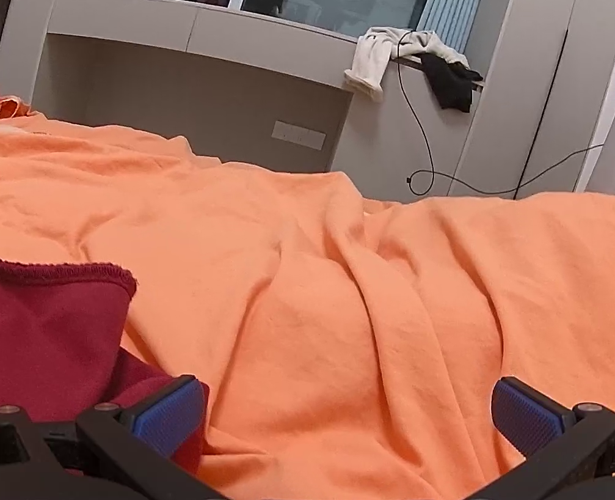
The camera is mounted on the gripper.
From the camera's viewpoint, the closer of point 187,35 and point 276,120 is point 187,35.
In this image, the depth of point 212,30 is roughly 154 cm.
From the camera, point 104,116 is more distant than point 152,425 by 202 cm.
